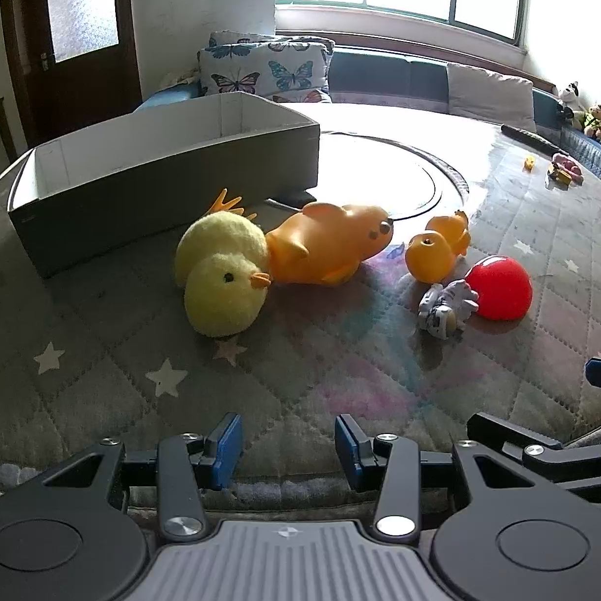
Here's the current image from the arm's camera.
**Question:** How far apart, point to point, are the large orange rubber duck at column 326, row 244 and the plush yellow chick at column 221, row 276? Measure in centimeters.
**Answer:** 7.5 centimeters

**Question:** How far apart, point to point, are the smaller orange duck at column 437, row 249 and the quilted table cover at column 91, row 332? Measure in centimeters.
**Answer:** 24.6 centimeters

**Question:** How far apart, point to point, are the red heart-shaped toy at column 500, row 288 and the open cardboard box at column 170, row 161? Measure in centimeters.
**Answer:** 26.5 centimeters

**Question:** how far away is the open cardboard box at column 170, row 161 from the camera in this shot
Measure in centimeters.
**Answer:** 25.3 centimeters

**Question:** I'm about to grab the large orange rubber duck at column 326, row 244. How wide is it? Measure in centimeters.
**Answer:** 5.7 centimeters

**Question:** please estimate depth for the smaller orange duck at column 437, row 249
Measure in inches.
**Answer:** 9.3 inches

